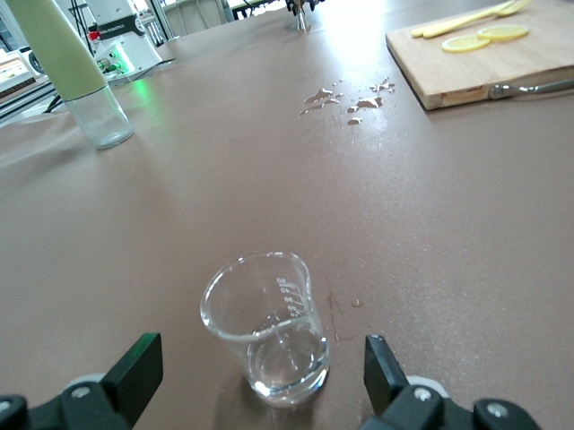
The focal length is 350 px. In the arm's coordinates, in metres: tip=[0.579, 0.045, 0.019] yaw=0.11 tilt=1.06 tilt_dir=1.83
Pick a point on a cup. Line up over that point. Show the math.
Cup: pixel (257, 306)
Going straight down, the gripper lands at: (281, 370)
Offset right in the picture ≈ -0.015 m
Offset up in the picture ≈ 0.044 m
Picture right, in the arm's axes = (cos(yaw), sin(yaw)) = (cos(0.11), sin(0.11)) = (0.994, 0.110)
Picture up, in the arm's axes = (-sin(yaw), cos(yaw)) = (-0.110, 0.994)
Move = offset right × picture right + offset up × picture up = -0.015 × (0.994, 0.110) + 0.044 × (-0.110, 0.994) = (-0.020, 0.042) m
New position = tip + move = (0.579, 0.045) + (-0.020, 0.042) = (0.559, 0.087) m
Length of the move = √((-0.020)² + 0.042²) = 0.047 m
Already lined up (within 0.02 m)? 0.047 ≥ 0.02, so no
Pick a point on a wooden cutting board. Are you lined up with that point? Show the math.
Wooden cutting board: pixel (445, 80)
Going straight down, the gripper lands at: (281, 370)
Offset right in the picture ≈ 0.191 m
Offset up in the picture ≈ 0.297 m
Picture right, in the arm's axes = (cos(yaw), sin(yaw)) = (cos(0.11), sin(0.11)) = (0.994, 0.110)
Picture up, in the arm's axes = (-sin(yaw), cos(yaw)) = (-0.110, 0.994)
Move = offset right × picture right + offset up × picture up = 0.191 × (0.994, 0.110) + 0.297 × (-0.110, 0.994) = (0.157, 0.316) m
New position = tip + move = (0.579, 0.045) + (0.157, 0.316) = (0.736, 0.361) m
Length of the move = √(0.157² + 0.316²) = 0.353 m
Lined up (within 0.02 m)? 0.353 ≥ 0.02, so no
